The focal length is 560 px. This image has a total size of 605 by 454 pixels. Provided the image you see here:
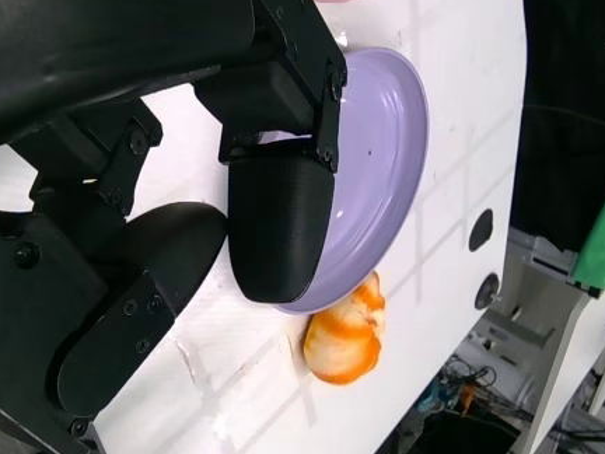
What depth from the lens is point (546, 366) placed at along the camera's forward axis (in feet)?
4.324

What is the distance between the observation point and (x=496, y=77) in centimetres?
57.6

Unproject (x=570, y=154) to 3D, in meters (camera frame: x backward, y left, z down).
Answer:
(-0.955, -0.449, -0.122)

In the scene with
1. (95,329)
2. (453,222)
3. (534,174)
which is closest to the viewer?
(95,329)

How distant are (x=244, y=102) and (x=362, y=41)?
0.291m

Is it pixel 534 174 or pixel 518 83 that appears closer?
pixel 518 83

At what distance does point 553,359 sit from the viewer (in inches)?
50.02

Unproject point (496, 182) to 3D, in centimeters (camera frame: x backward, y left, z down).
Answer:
(-69.3, -23.6, -5.5)

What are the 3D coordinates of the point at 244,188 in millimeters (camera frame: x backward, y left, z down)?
(-134, 14, -9)

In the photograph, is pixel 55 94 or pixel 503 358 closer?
pixel 55 94

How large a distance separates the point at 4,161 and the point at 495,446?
2.547 metres

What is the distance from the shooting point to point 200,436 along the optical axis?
43.3cm

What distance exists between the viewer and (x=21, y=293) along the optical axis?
0.079 metres

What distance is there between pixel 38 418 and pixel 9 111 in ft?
0.161

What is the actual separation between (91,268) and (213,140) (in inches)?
9.29

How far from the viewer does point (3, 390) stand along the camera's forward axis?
0.077 m

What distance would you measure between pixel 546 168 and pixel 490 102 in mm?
471

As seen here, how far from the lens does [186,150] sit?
12.12 inches

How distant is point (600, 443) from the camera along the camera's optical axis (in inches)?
88.98

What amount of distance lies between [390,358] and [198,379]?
0.317 meters

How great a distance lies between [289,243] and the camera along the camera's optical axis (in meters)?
0.128

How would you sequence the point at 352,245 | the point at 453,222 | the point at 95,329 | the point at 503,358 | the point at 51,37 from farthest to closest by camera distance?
the point at 503,358 > the point at 453,222 > the point at 352,245 > the point at 95,329 > the point at 51,37

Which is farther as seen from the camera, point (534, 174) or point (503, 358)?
point (503, 358)
